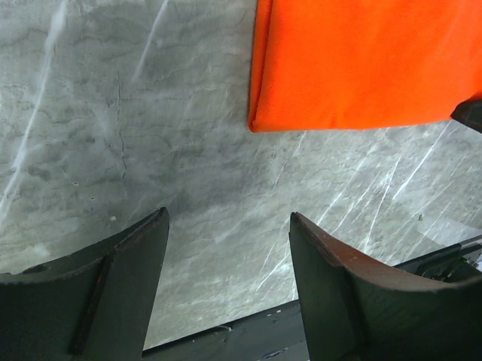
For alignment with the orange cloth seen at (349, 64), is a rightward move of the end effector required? Yes.
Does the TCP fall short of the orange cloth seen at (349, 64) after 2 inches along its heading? Yes.
